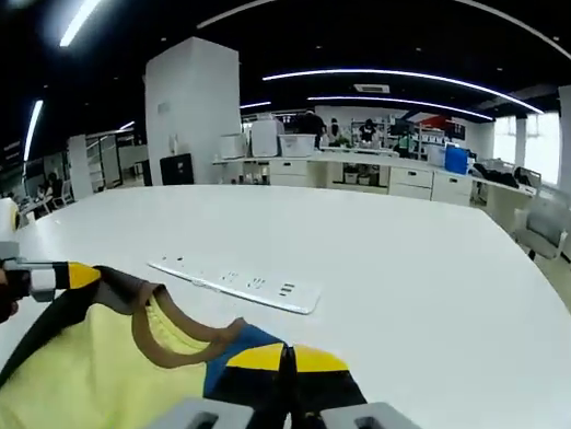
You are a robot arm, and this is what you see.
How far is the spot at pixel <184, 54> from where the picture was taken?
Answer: Approximately 218.3 centimetres
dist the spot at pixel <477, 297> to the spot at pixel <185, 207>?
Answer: Approximately 75.1 centimetres
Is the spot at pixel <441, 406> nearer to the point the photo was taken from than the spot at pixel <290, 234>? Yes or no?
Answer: Yes
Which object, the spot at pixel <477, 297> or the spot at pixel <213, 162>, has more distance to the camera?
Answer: The spot at pixel <213, 162>
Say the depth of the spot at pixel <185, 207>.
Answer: Approximately 67.8 centimetres
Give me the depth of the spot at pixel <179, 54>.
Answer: Approximately 219.5 centimetres
